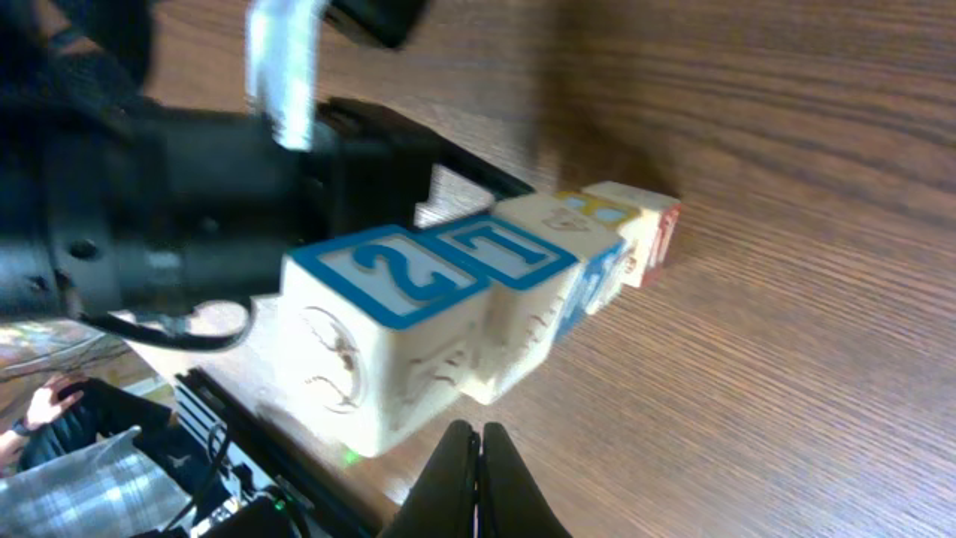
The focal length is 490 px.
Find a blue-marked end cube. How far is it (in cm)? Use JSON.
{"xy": [496, 248], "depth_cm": 11.3}
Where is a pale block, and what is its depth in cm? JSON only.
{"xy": [383, 307], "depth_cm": 8.2}
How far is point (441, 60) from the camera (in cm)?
23.6
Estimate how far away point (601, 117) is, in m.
0.198
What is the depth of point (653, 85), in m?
0.184
